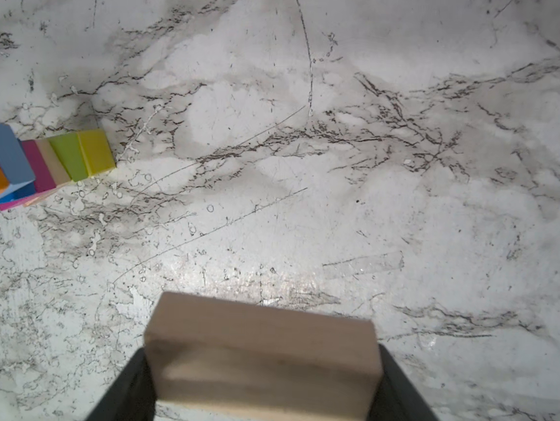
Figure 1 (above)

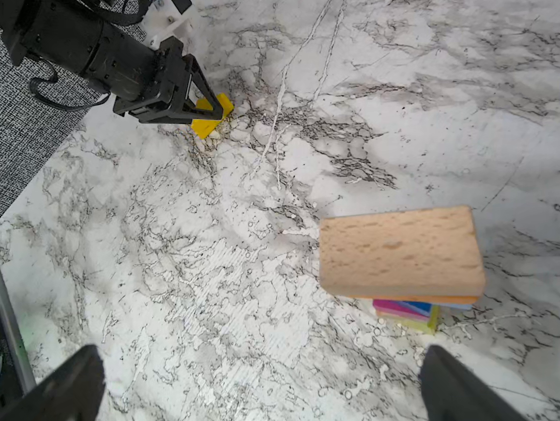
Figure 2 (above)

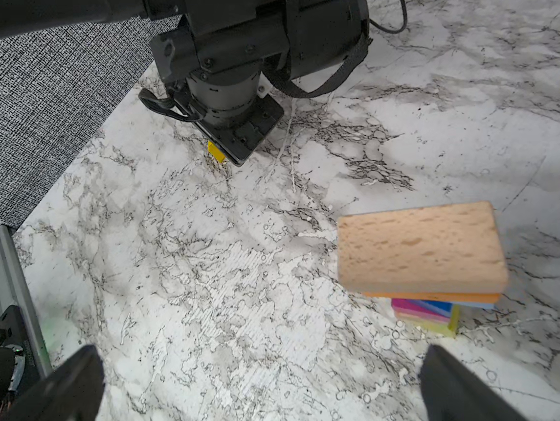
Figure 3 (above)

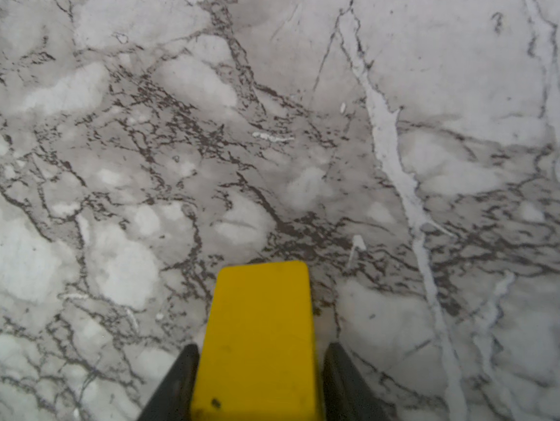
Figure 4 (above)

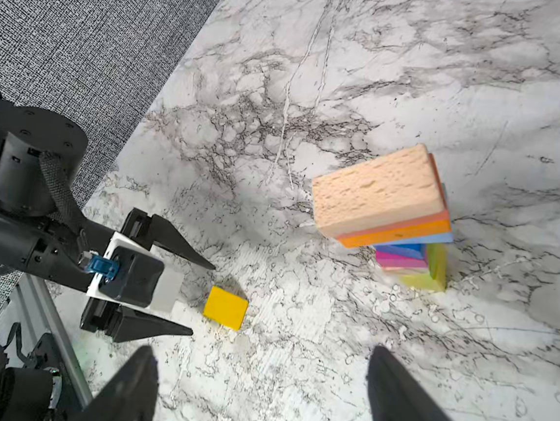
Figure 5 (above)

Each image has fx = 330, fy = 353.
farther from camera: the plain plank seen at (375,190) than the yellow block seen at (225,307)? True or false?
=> False.
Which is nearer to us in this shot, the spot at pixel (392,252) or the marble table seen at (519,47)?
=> I'd say the spot at pixel (392,252).
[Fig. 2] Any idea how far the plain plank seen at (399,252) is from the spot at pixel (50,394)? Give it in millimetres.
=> It comes to 117 millimetres.
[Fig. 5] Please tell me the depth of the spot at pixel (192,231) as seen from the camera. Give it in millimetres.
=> Maybe 446 millimetres.
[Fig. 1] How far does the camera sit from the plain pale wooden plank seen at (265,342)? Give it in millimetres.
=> Its depth is about 84 millimetres.
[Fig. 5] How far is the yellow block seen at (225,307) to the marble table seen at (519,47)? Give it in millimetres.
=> About 372 millimetres, straight-line.
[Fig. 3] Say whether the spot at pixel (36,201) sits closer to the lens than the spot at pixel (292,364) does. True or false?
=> False.
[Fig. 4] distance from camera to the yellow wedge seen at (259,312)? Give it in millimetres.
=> 96 millimetres from the camera.
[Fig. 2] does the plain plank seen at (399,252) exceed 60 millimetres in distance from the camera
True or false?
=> True.
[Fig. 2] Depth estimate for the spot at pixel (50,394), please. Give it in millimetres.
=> The camera is 75 millimetres from the spot at pixel (50,394).
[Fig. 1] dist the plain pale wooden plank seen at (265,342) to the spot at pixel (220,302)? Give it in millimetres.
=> That's roughly 16 millimetres.
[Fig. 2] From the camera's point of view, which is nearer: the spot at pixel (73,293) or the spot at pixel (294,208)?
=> Looks like the spot at pixel (294,208).
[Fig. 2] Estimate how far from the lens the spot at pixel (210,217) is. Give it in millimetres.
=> Around 371 millimetres.
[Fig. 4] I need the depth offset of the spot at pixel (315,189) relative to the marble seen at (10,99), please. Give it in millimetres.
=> Close to -21 millimetres.
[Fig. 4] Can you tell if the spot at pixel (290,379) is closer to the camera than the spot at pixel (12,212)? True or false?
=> True.
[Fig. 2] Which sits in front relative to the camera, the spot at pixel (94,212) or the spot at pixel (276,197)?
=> It's the spot at pixel (276,197).
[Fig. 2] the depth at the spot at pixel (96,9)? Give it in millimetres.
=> Estimated at 270 millimetres.
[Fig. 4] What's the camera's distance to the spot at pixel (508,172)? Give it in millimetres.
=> Approximately 100 millimetres.
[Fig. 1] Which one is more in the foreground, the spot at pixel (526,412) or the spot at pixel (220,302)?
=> I'd say the spot at pixel (220,302).
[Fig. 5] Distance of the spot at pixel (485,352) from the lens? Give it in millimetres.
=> Roughly 242 millimetres from the viewpoint.
